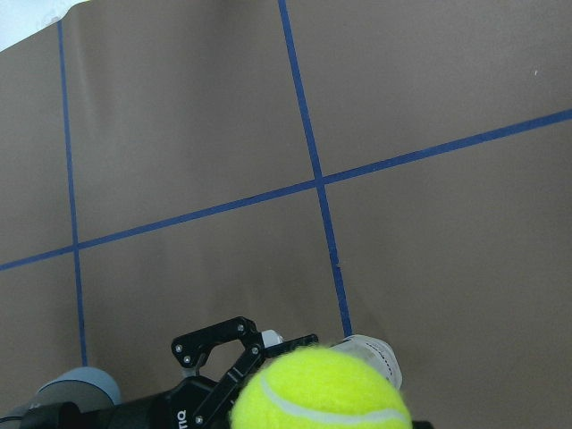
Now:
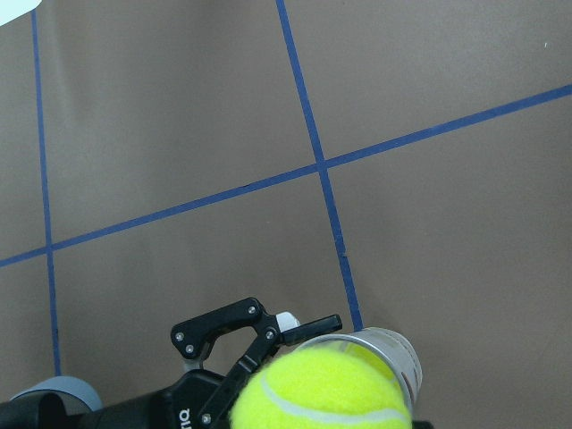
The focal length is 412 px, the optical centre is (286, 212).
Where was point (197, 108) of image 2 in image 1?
[208, 122]
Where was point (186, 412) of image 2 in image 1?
[183, 413]
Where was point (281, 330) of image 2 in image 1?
[266, 346]
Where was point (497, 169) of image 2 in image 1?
[482, 192]
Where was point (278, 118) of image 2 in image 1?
[281, 135]
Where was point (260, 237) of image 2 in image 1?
[263, 246]
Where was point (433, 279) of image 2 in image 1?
[417, 292]
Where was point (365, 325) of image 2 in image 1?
[354, 332]
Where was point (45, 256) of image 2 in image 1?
[72, 253]
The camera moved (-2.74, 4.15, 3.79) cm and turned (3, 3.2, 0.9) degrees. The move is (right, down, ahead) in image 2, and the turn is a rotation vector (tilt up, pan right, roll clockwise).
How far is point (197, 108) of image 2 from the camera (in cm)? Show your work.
In image 1: (208, 122)
Lens distortion: small
Without the rotation = (208, 122) rotated by (-3, -3.2, -0.9) degrees = (184, 145)
Disparity in y = 145 - 108 = 37 px
Pixels from centre = 145 - 212 = -67 px
Depth = (focal length × move down - pixels from centre × move ahead) / disparity = (412 × 4.15 - (-67) × 3.79) / 37 = (1709.8 - (-253.93)) / 37 = 1963.73 / 37 = 53.1 cm
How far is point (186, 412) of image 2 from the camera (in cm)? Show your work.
In image 1: (183, 413)
Lens distortion: small
Without the rotation = (183, 413) rotated by (-3, -3.2, -0.9) degrees = (158, 446)
Disparity in y = 446 - 412 = 34 px
Pixels from centre = 446 - 212 = 234 px
Depth = (focal length × move down - pixels from centre × move ahead) / disparity = (412 × 4.15 - 234 × 3.79) / 34 = (1709.8 - 886.86) / 34 = 822.94 / 34 = 24.2 cm
